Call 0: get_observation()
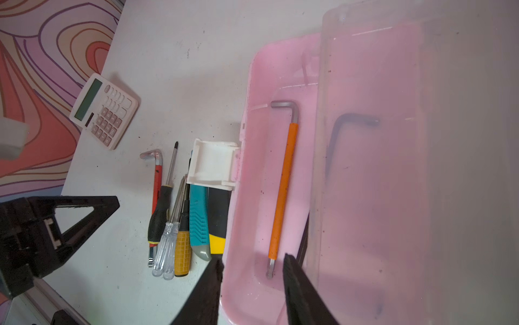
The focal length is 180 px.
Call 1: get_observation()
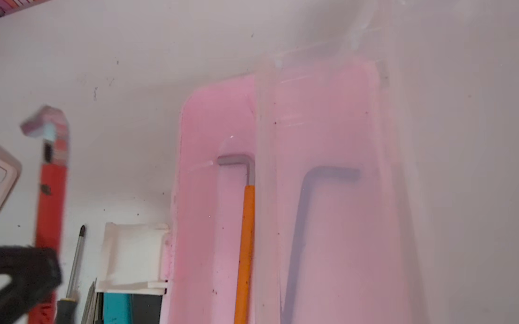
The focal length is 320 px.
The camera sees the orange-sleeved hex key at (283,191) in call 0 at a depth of 0.23 meters.
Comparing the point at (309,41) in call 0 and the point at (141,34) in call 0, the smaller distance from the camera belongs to the point at (309,41) in call 0.
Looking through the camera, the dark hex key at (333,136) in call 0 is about 0.22 meters away.
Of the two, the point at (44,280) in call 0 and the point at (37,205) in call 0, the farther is the point at (44,280) in call 0.
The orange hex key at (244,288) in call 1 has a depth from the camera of 0.26 meters.
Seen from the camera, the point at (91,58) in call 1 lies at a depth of 0.46 meters.
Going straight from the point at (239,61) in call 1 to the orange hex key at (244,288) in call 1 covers 0.23 meters.
